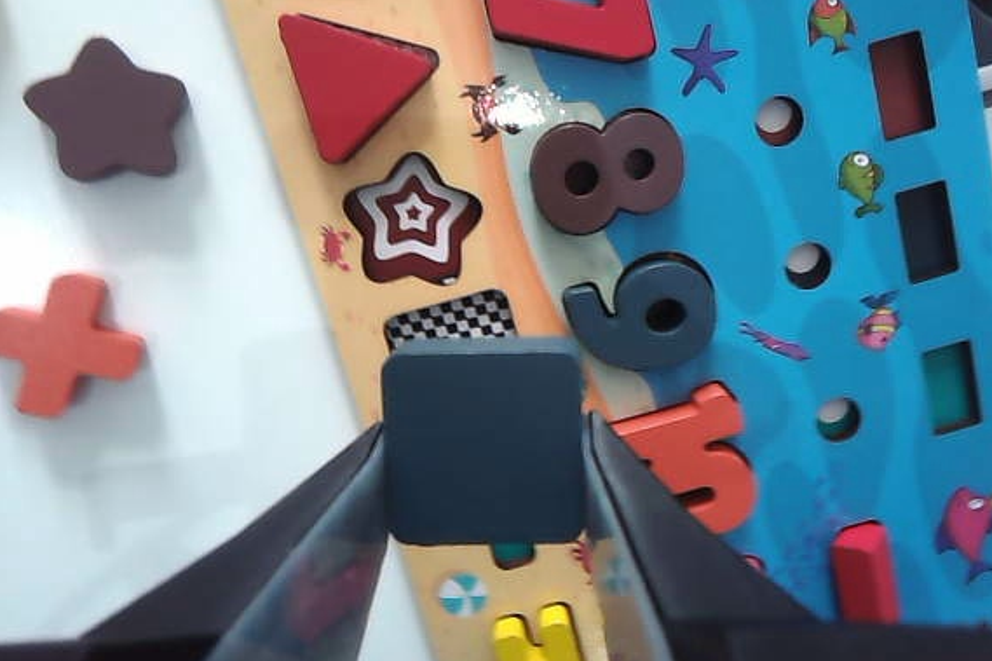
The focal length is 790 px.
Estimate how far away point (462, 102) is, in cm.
20.0
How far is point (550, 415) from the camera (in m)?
0.125
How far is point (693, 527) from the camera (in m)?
0.099
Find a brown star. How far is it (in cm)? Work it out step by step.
Position in the image: (110, 112)
Opposite edges: (101, 38), (111, 174)
Apparent span = √((111 − 101)² + (174 − 38)²) = 136 px
True span ≈ 3.1 cm
Distance = focal length × true span / apparent span = 790 × 3.1 / 136 = 18.0 cm
